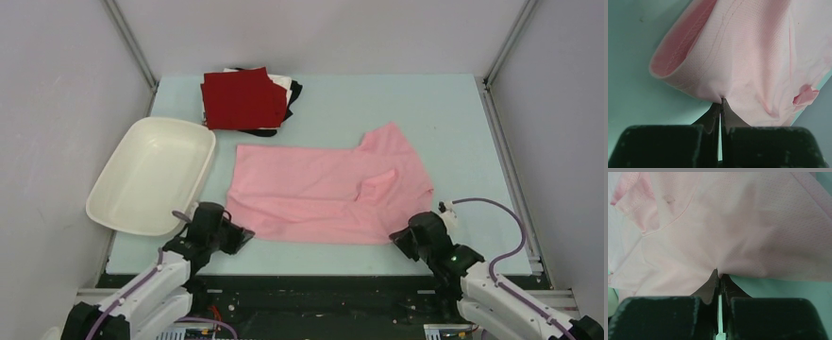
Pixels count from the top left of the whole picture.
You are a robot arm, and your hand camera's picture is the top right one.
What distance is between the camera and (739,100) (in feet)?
0.593

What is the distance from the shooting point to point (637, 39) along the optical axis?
0.076 m

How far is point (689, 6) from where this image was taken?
3.34 inches

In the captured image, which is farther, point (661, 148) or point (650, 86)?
point (650, 86)

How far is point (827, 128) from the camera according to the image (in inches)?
27.45

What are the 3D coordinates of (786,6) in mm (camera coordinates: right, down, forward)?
(65, -74, 131)

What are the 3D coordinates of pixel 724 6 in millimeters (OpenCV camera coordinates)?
(4, -57, 101)

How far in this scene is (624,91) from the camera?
0.086 metres

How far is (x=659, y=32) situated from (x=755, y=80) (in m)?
0.136

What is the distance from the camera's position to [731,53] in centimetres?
12.9

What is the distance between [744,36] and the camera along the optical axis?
0.133 m

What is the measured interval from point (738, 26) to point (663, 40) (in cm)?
6.8

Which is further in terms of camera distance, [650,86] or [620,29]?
[650,86]

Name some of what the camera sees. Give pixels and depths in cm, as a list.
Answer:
- pink cloth [755, 52]: 15.5 cm

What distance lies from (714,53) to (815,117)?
0.850 meters

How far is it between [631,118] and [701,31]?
82 millimetres

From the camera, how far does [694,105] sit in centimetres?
13.7

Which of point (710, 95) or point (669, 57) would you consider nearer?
point (669, 57)
